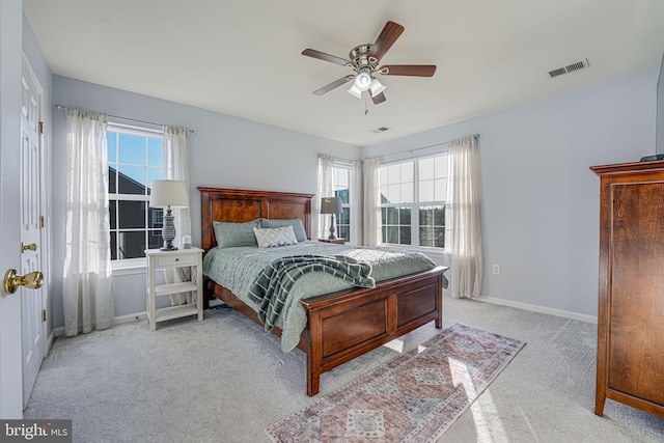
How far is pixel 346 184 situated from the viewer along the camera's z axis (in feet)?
19.0

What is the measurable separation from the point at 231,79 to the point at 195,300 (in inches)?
101

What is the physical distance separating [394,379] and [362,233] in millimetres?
3732

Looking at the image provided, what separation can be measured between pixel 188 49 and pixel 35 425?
2.65m

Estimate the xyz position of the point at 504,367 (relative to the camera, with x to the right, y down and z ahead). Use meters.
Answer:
(1.36, 1.15, 2.27)

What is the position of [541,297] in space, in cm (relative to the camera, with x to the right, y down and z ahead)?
(256, 93, 355)

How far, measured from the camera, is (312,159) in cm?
504

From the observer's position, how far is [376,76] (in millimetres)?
2963

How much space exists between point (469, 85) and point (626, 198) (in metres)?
2.03

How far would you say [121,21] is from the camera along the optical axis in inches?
84.4

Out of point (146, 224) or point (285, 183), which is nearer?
point (146, 224)

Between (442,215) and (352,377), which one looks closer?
(352,377)

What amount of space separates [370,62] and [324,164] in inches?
112

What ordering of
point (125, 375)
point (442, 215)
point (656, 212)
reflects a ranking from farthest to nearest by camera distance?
point (442, 215), point (125, 375), point (656, 212)

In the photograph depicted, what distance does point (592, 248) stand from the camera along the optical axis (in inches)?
125

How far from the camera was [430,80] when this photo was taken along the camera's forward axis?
302 cm

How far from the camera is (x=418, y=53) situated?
2.54 m

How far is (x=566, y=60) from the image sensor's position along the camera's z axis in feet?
8.76

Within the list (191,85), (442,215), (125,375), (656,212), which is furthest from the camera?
(442,215)

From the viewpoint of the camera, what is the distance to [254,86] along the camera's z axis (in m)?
3.18

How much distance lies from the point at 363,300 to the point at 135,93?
3.45 m

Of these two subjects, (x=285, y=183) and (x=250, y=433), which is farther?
(x=285, y=183)

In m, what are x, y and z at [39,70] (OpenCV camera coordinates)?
(-2.48, -1.28, 2.45)
